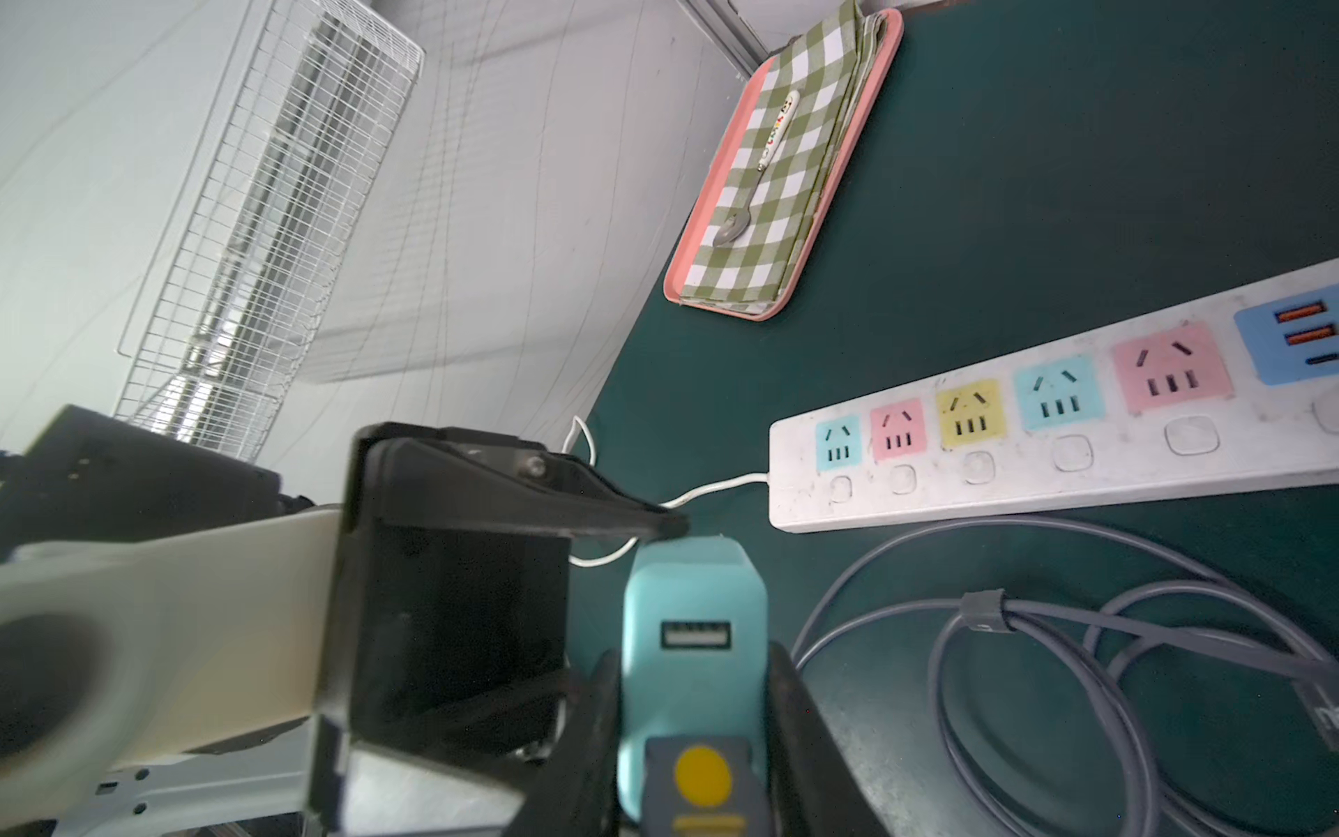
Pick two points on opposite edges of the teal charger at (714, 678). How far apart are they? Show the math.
True size ≈ 2.4 cm
Edge pixels: (621, 678), (765, 679)
Apparent size = √((765 − 621)² + (679 − 678)²) = 144 px
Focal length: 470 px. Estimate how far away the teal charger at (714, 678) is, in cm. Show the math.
Depth = focal length × true size ÷ apparent size = 470 × 2.4 ÷ 144 = 7.8 cm
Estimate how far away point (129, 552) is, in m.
0.10
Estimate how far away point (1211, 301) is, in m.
0.21
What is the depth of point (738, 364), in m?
0.47
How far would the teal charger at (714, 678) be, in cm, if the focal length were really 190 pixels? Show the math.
Depth = focal length × true size ÷ apparent size = 190 × 2.4 ÷ 144 = 3.2 cm
